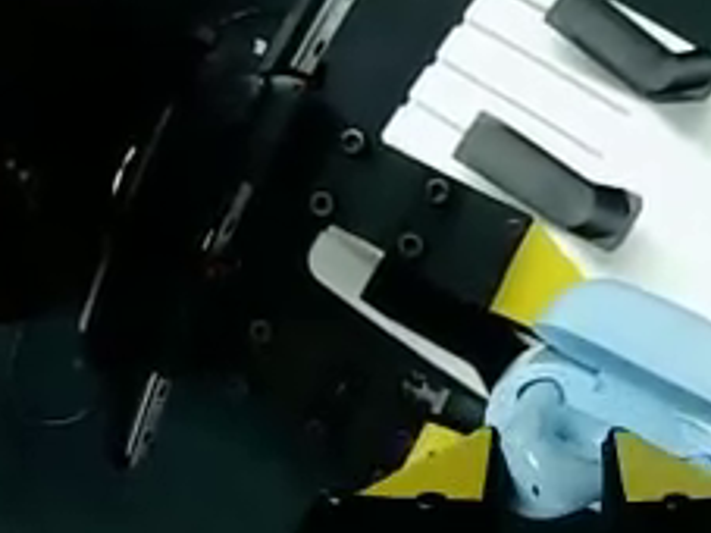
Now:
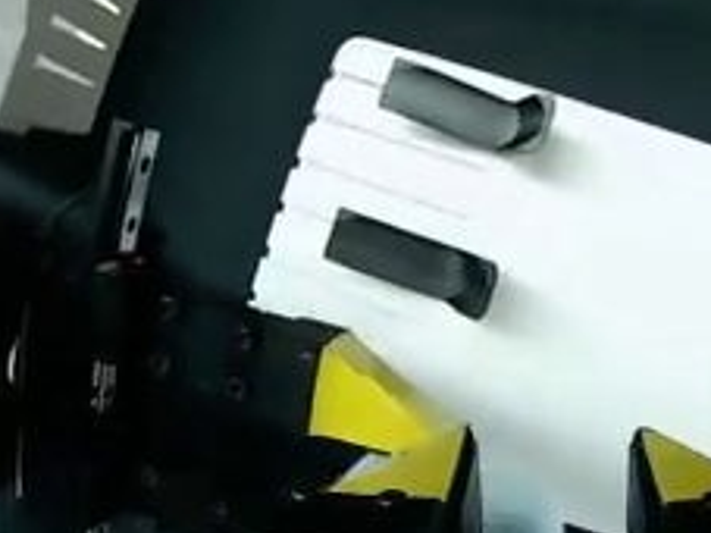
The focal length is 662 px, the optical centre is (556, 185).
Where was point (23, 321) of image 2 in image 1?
[158, 123]
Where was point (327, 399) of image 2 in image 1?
[520, 278]
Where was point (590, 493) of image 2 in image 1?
hidden
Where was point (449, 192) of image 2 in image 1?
[589, 125]
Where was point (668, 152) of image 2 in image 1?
out of view
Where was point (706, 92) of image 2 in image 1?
out of view
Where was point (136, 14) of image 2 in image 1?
out of view
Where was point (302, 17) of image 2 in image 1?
out of view
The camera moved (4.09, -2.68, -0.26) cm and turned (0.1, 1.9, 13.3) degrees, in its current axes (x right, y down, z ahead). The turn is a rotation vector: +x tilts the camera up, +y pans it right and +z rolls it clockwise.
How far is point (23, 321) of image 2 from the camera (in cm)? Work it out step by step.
Same point in image 1: (158, 123)
Lens distortion: too large to triangulate
Estimated depth: about 12.1 cm
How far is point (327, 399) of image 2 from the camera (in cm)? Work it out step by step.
Same point in image 1: (520, 278)
Lens distortion: too large to triangulate
Estimated depth: about 12.7 cm
